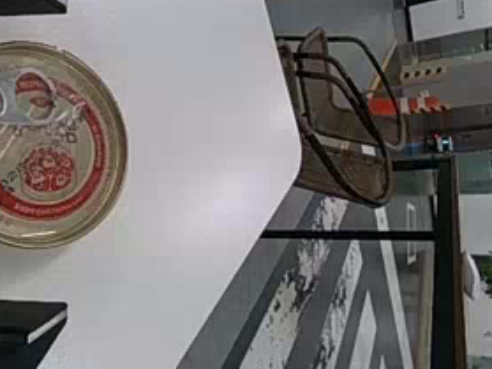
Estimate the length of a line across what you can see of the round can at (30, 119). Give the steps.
Actual size ≈ 7.4 cm
Opposite edges: (30, 43), (30, 246)
Apparent size = 246 - 43 = 203 px
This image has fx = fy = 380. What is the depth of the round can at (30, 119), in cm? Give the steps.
Distance from the camera = focal length · actual size / apparent size = 380 · 7.4 / 203 = 13.9 cm
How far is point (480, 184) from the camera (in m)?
8.114
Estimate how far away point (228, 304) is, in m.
1.654
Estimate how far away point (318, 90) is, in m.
1.680
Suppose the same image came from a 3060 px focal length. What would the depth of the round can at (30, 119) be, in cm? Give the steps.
Distance from the camera = focal length · actual size / apparent size = 3060 · 7.4 / 203 = 111.5 cm
